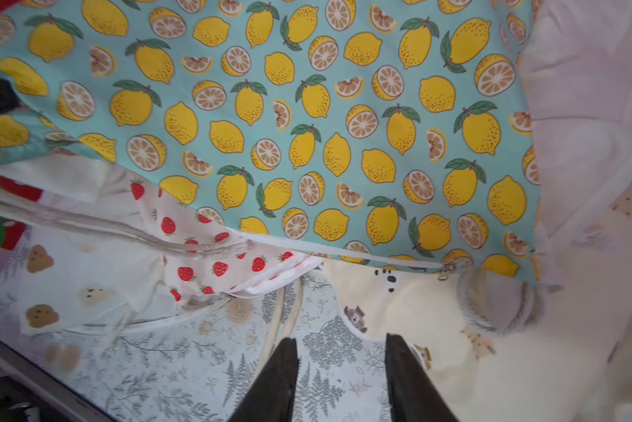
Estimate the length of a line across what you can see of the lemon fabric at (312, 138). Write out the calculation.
True size ≈ 27.4 cm
Edge pixels: (68, 136), (532, 140)
Size in pixels = √((532 - 68)² + (140 - 136)²) = 464 px
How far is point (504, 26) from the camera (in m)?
0.153
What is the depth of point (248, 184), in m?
0.168
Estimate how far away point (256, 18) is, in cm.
17.4
